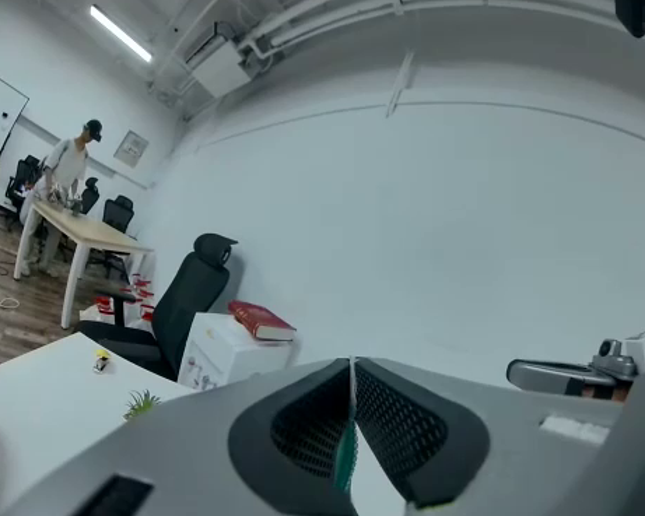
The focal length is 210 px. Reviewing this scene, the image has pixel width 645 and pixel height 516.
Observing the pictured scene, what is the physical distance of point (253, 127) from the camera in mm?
1729

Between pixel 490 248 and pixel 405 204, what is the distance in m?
0.356

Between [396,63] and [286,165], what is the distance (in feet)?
3.607

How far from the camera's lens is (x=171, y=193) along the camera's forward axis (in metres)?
2.453

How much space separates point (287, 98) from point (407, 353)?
213.1 cm

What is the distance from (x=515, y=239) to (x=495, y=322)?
0.281m

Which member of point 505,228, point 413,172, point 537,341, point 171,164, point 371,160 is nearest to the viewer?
point 537,341

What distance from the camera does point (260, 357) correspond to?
2.275 feet

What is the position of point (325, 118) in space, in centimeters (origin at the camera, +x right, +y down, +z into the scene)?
(-0.2, -90.1, 121.5)

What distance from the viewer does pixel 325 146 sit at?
1124 mm

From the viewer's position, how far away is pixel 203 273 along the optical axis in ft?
3.479

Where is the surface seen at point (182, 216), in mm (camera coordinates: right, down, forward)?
(-1416, -408, 1957)

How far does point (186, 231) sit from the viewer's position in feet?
5.820

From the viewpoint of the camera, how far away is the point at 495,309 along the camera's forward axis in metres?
0.516

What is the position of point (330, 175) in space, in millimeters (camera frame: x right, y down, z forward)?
(37, -419, 1030)

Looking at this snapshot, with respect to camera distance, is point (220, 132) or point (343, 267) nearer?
point (343, 267)

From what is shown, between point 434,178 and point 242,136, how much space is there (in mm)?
1801

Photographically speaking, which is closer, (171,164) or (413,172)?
(413,172)

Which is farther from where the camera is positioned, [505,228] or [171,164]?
[171,164]

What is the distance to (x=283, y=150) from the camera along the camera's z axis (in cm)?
133.3

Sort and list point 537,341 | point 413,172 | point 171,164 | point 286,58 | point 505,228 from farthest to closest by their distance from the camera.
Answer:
point 171,164, point 286,58, point 413,172, point 505,228, point 537,341

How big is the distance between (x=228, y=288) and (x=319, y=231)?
0.652 metres

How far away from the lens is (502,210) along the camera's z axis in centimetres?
56.7
